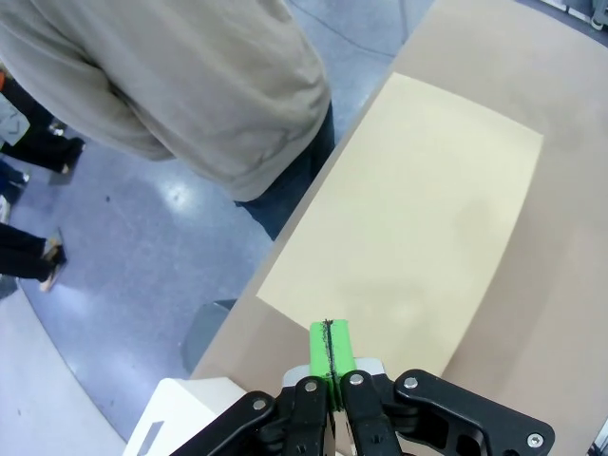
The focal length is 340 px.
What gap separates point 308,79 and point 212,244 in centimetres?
122.3

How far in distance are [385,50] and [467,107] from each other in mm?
1494

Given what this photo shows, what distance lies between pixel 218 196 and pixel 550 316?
1569 millimetres

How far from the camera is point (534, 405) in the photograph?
14.28 inches

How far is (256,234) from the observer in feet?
5.260

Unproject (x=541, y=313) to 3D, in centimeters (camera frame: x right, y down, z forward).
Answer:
(33.2, 11.1, 39.4)

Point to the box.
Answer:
[418,218]

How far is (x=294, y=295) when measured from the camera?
1.219 ft

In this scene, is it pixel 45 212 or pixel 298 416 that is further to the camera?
pixel 45 212

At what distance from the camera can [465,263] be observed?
33.3cm

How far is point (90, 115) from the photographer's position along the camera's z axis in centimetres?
43.4

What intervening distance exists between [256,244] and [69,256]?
1436 millimetres

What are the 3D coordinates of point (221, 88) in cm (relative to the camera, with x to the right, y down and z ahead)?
(-12.3, -21.6, 47.5)

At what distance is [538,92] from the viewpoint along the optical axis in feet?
1.543

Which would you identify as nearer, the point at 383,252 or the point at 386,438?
the point at 386,438

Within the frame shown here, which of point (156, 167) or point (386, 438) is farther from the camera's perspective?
point (156, 167)

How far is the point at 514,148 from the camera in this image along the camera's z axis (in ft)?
1.137

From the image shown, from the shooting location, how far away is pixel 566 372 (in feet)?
1.179
